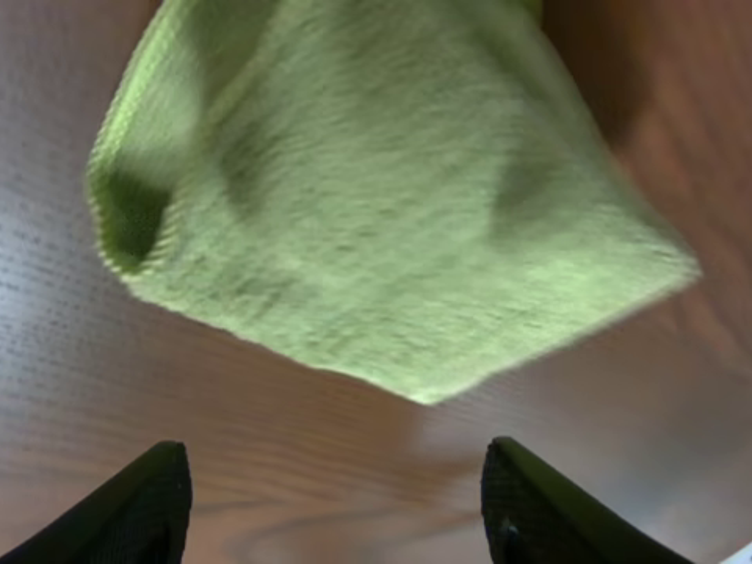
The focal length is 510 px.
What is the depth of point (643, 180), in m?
0.21
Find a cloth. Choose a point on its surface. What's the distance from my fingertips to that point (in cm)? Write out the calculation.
Where the fingertips would meet: at (321, 463), depth ≈ 9.5 cm
Cloth: at (362, 198), depth ≈ 11.7 cm
Ahead = object depth - fingertip depth = 11.7 - 9.5 = 2.2 cm
Right of the fingertips ≈ 0.9 cm
Down from the fingertips ≈ -5.3 cm
Straight-line distance = √(ahead² + right² + down²) = √(2.2² + 0.9² + (-5.3)²) = 5.8 cm
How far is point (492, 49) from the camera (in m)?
0.10
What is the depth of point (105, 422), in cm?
19.3
